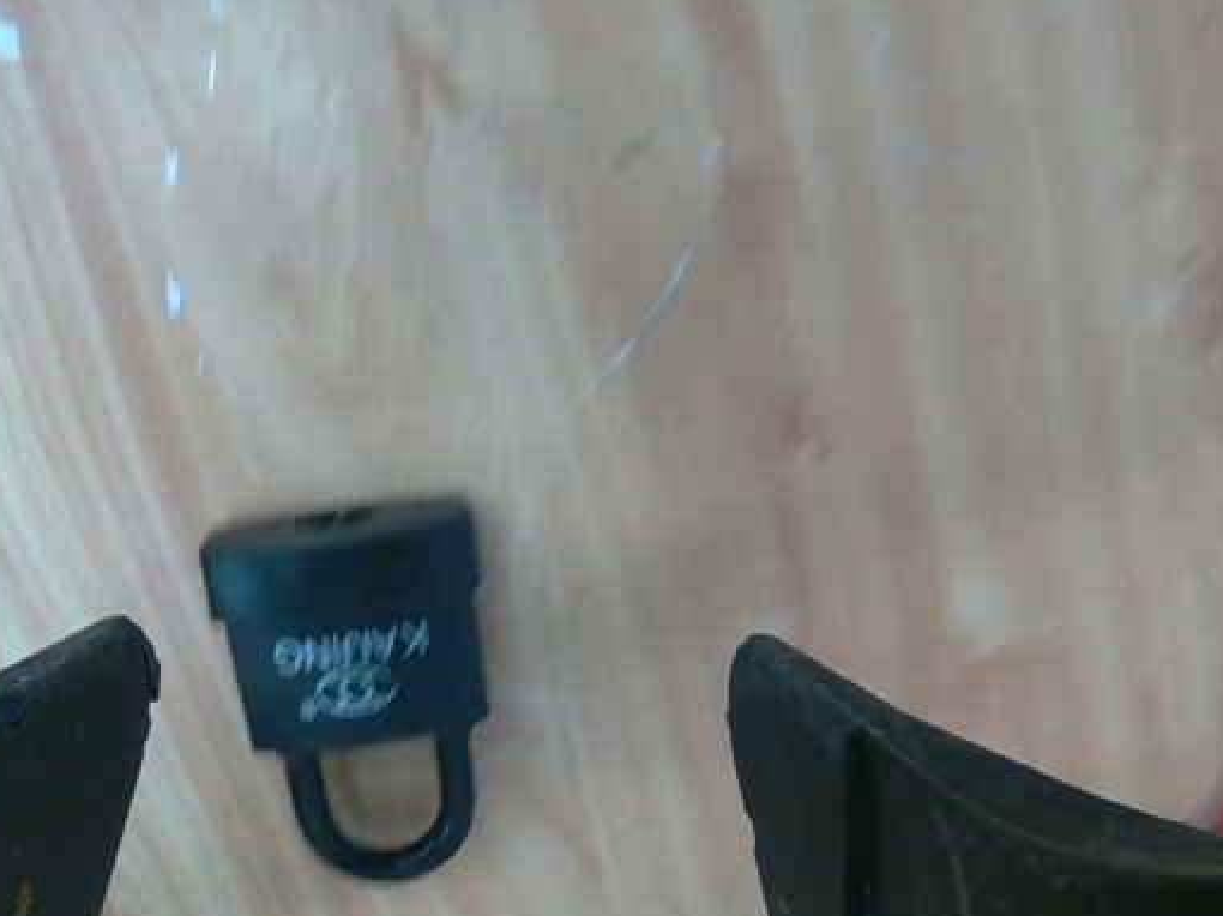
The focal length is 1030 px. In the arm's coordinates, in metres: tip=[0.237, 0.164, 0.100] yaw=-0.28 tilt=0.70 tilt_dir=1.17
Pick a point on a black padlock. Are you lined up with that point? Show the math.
Black padlock: at (341, 583)
Spot straight below the gripper: (422, 560)
Offset right in the picture ≈ -0.016 m
Offset up in the picture ≈ -0.005 m
Picture right, in the arm's axes = (cos(yaw), sin(yaw)) = (cos(-0.28), sin(-0.28)) = (0.961, -0.276)
Picture up, in the arm's axes = (-sin(yaw), cos(yaw)) = (0.276, 0.961)
Move = offset right × picture right + offset up × picture up = -0.016 × (0.961, -0.276) + (-0.005) × (0.276, 0.961) = (-0.017, 0.000) m
Target = tip + move = (0.237, 0.164) + (-0.017, 0.000) = (0.220, 0.164) m
Length of the move = √((-0.017)² + 0.000²) = 0.017 m
Lined up (within 0.02 m)? 0.017 < 0.02, so yes
